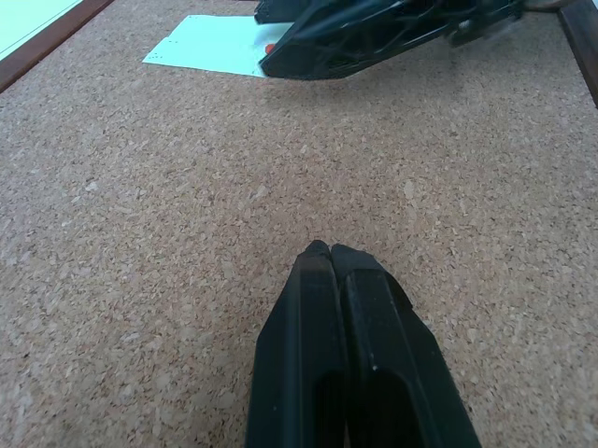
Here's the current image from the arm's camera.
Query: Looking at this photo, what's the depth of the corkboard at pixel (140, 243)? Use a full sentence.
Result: In camera coordinates, the corkboard at pixel (140, 243) has a depth of 4.5 in.
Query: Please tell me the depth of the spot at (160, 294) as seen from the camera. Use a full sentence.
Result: From the viewpoint of this photo, the spot at (160, 294) is 4.1 in away.
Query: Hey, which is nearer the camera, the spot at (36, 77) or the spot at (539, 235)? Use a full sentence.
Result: Between the spot at (36, 77) and the spot at (539, 235), the one more in the foreground is the spot at (539, 235).
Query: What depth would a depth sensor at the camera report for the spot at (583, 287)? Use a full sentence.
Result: The camera sees the spot at (583, 287) at a depth of 3.9 in.
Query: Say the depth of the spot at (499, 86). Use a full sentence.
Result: The camera is separated from the spot at (499, 86) by 6.1 in.
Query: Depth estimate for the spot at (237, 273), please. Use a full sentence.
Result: The estimated depth of the spot at (237, 273) from the camera is 4.2 in.
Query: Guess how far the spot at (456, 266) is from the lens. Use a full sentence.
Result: From the lens, the spot at (456, 266) is about 4.1 in away.
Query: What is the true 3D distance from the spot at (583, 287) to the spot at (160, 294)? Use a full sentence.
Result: The 3D distance between the spot at (583, 287) and the spot at (160, 294) comes to 4.6 in.
